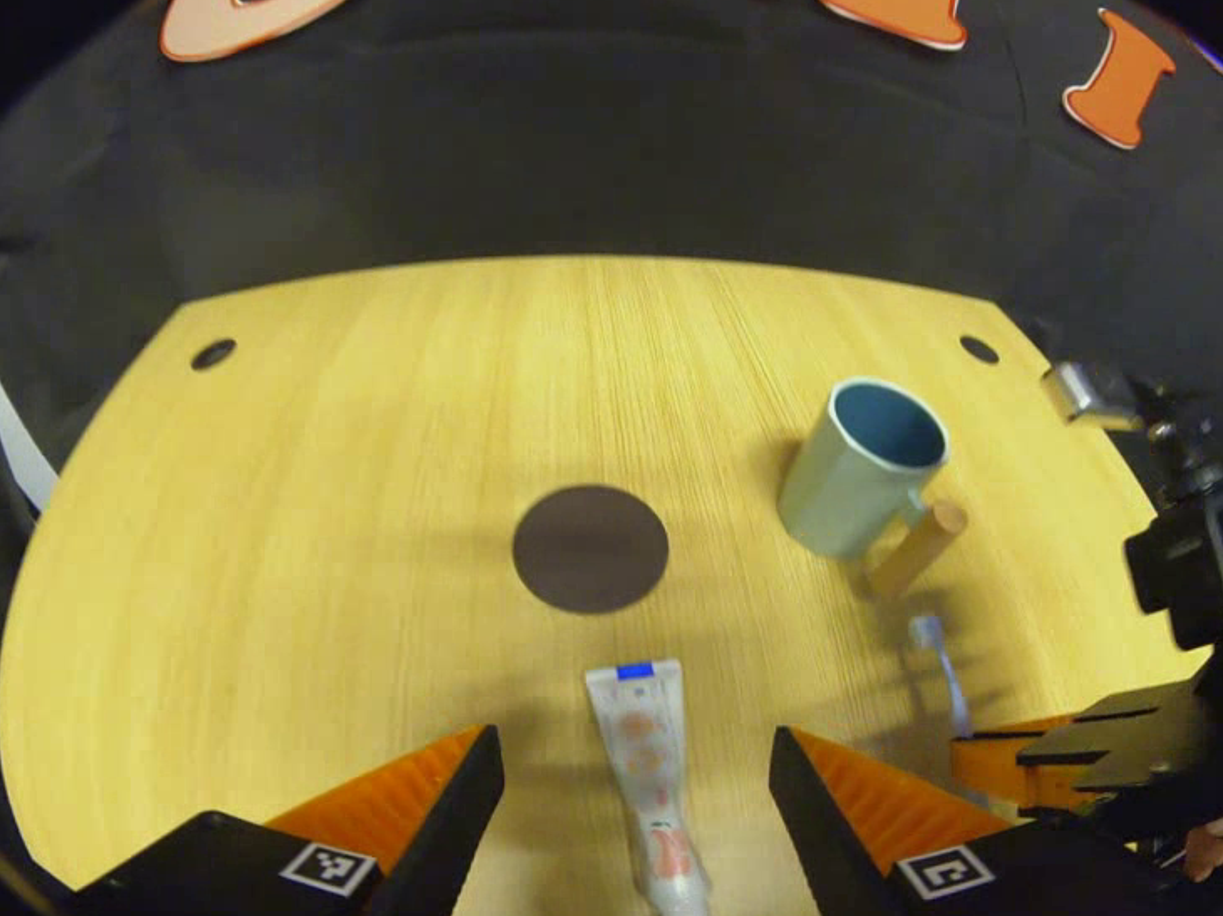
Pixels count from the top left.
Query: To swap the cup seen at (875, 493) and the white toothpaste tube seen at (644, 774), which way should someone at the camera slide the cup seen at (875, 493), right or left?
Result: left
Query: Does the right side of the frame lie nearer to the cup seen at (875, 493) than the left side does?
Result: yes
